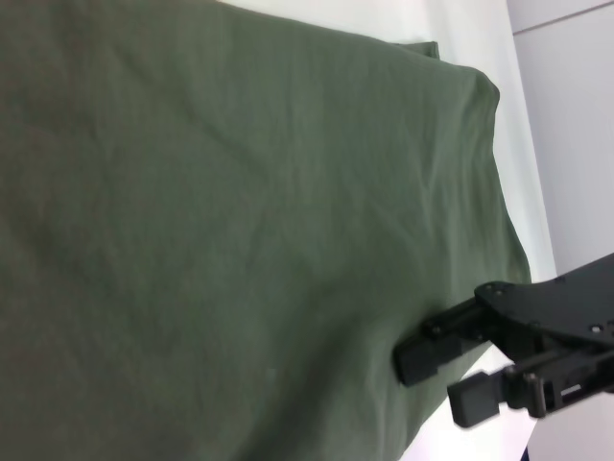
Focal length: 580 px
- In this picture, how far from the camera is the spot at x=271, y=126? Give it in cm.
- 24.9 cm.
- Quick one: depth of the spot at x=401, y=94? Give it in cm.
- 36.1 cm.
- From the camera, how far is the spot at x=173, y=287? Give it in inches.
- 7.4 in.
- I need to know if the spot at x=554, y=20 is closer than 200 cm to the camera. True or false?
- True.
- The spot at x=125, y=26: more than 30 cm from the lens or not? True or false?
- False.
